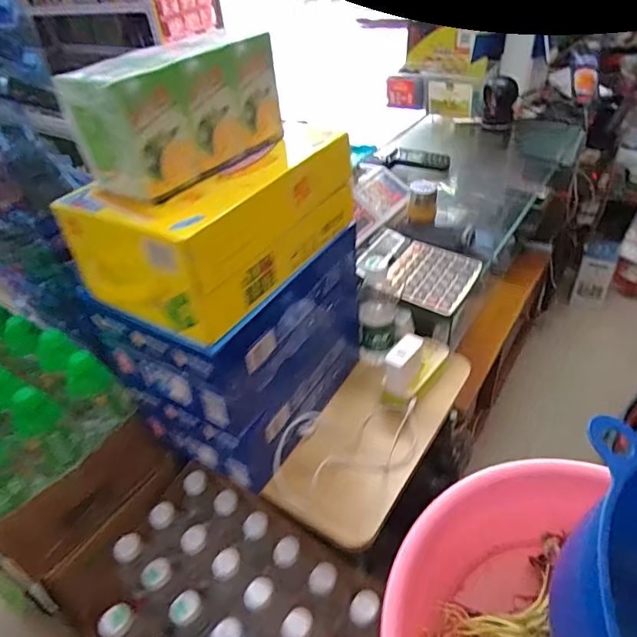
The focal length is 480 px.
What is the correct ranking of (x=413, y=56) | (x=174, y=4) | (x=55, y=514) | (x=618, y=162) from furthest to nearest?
(x=618, y=162) > (x=174, y=4) > (x=413, y=56) > (x=55, y=514)

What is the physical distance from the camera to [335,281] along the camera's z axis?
61.7 centimetres

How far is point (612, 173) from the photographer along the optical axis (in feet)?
5.94

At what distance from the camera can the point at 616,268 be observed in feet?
6.51

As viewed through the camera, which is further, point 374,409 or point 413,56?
point 413,56

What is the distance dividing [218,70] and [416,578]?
484 millimetres

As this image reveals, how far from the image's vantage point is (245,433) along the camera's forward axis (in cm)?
54.9

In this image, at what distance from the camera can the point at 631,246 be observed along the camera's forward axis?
1929 millimetres

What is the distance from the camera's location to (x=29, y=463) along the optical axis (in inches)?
22.44

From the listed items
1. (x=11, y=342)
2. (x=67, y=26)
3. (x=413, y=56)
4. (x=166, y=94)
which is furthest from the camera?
(x=67, y=26)

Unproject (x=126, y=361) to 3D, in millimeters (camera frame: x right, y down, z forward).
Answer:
(-236, 52, 587)

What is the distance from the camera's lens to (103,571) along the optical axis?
2.345 ft

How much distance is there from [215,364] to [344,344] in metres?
0.28

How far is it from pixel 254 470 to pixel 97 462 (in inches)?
8.83

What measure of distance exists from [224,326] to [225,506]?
0.40 meters

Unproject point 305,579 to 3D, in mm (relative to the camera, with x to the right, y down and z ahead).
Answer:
(-17, 346, 631)

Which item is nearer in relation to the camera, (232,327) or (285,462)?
(232,327)

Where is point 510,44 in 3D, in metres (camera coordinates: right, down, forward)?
(0.529, -0.755, 1.313)

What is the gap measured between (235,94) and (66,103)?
15.1cm

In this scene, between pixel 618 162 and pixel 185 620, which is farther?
pixel 618 162

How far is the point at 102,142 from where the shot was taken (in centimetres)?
41.8

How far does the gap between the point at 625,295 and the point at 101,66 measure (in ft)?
7.15

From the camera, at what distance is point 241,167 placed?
0.48 meters
